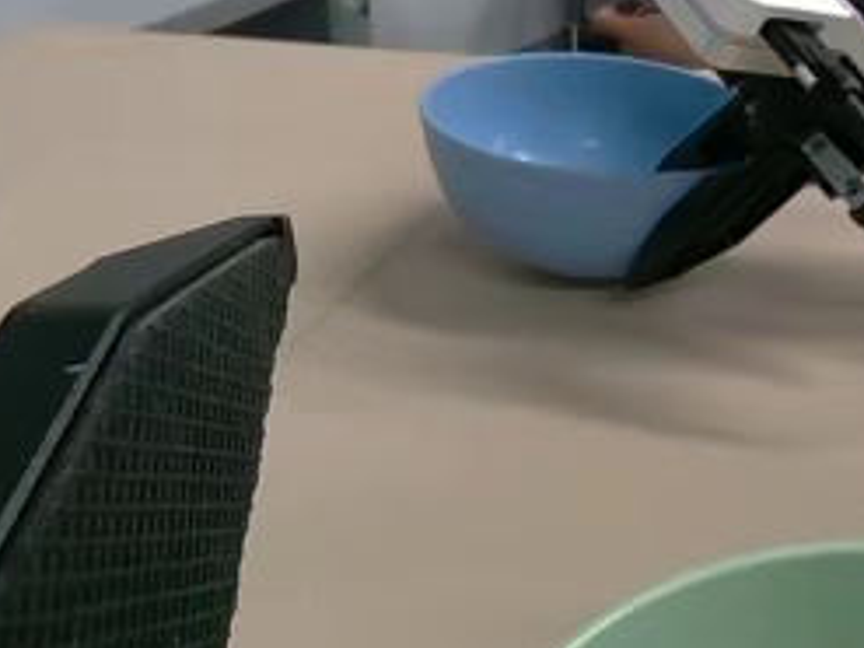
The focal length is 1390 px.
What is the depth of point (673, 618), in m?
0.26
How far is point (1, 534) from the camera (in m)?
0.06
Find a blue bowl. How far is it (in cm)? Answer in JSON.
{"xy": [582, 106], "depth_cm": 60.0}
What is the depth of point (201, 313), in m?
0.08
